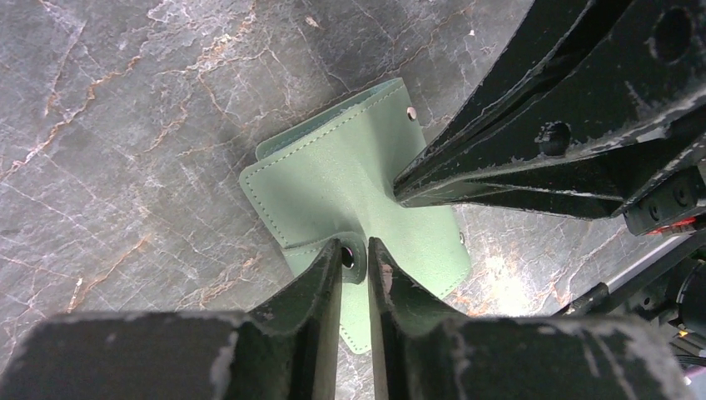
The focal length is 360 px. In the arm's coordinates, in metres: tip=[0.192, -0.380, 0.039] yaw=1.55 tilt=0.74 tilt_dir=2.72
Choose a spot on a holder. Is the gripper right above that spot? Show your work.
Holder: pixel (333, 183)
Where the gripper would land: (353, 245)
Offset right in the picture ≈ -0.007 m
Offset up in the picture ≈ 0.026 m
Picture right, in the arm's axes = (cos(yaw), sin(yaw)) = (cos(1.55), sin(1.55)) = (0.021, 1.000)
Picture up, in the arm's axes = (-sin(yaw), cos(yaw)) = (-1.000, 0.021)
Move = offset right × picture right + offset up × picture up = -0.007 × (0.021, 1.000) + 0.026 × (-1.000, 0.021) = (-0.026, -0.006) m
New position = tip + move = (0.192, -0.380) + (-0.026, -0.006) = (0.166, -0.386) m
Distance to move = √((-0.026)² + (-0.006)²) = 0.027 m
Lined up (within 0.02 m)? 0.027 ≥ 0.02, so no
